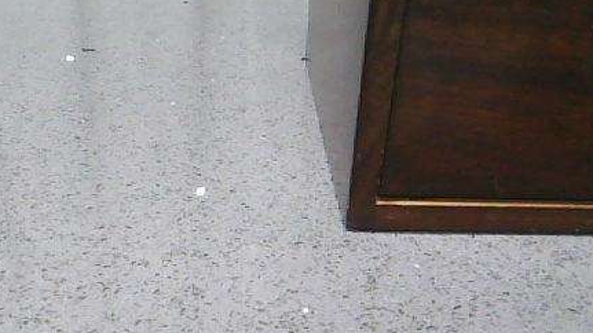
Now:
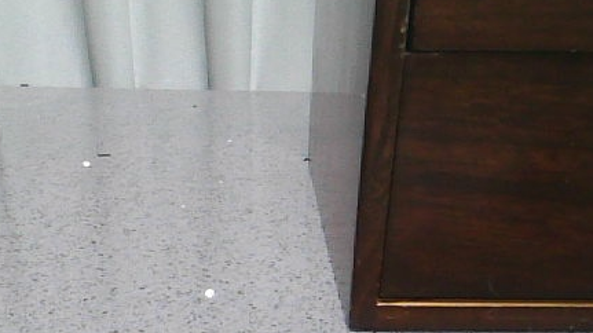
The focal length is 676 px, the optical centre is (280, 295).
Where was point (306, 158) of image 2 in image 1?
[303, 58]
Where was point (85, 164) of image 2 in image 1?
[69, 58]
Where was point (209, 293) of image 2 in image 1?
[200, 191]
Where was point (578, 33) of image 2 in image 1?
out of view
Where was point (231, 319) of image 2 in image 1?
[223, 218]
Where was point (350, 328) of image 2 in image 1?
[347, 228]
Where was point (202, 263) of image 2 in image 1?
[193, 161]
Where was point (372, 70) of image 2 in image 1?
out of view
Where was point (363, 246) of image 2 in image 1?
[364, 139]
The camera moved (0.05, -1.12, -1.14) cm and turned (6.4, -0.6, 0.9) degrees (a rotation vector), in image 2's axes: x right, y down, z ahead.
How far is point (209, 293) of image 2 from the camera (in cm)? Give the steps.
Match in image 1: (200, 191)
Lens distortion: small
Corrected for the turn = (200, 191) rotated by (-6.4, 0.6, -0.9) degrees = (207, 269)
Shift in y = 269 − 293 = -24 px
Pixels from centre = 269 − 295 = -26 px
Depth = (focal length × move down − pixels from centre × move ahead) / shift = (676 × (-1.12) − (-26) × (-1.14)) / (-24) = (-757.12 − 29.64) / (-24) = -786.76 / (-24) = 32.8 cm
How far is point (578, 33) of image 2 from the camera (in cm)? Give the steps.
Match in image 1: out of view, so can't triangulate
Depth ≈ 24.1 cm
